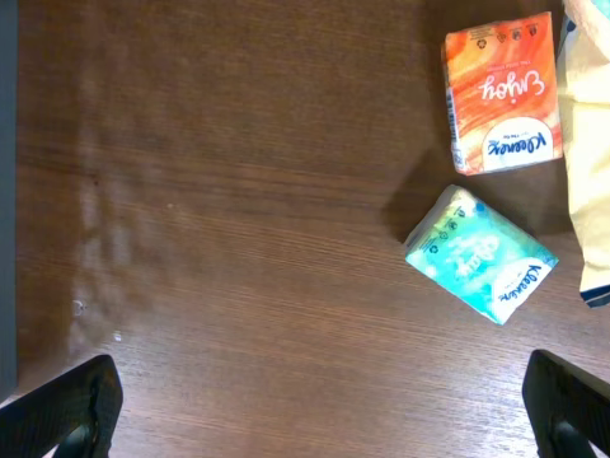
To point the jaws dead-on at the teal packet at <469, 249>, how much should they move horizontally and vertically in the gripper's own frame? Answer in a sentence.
In the tool frame, pointing the fingers straight at the teal packet at <469, 249> calls for a shift of 0.083m to the right and 0.042m down.
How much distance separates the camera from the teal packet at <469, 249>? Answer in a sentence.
The range from the camera to the teal packet at <469, 249> is 0.236m.
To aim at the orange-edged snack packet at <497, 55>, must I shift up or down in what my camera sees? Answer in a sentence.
To point straight at the orange-edged snack packet at <497, 55>, the robot's hand shifts in its camera picture up.
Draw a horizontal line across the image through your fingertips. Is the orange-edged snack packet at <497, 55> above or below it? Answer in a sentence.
The orange-edged snack packet at <497, 55> appears above the fingertips in the image.
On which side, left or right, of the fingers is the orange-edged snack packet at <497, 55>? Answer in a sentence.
Aligning the TCP with the orange-edged snack packet at <497, 55> requires a shift to the right.
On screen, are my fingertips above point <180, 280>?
No.
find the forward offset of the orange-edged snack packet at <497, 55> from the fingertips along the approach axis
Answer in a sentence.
Along the gripper's pointing direction, the orange-edged snack packet at <497, 55> lies ahead of the fingertips by 0.158m.
